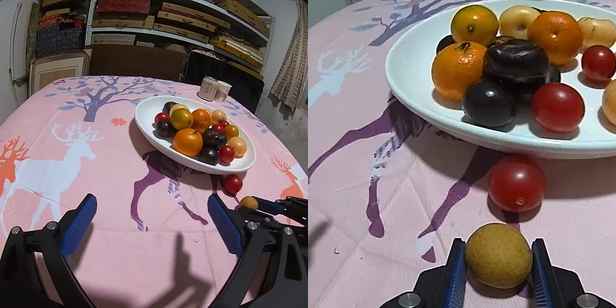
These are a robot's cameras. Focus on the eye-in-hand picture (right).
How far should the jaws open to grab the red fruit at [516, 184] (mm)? approx. 29 mm
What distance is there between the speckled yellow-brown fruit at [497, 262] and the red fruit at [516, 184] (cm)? approx. 4.0 cm
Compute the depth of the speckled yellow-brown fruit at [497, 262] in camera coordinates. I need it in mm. approx. 110 mm
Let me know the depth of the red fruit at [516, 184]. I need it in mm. approx. 134 mm
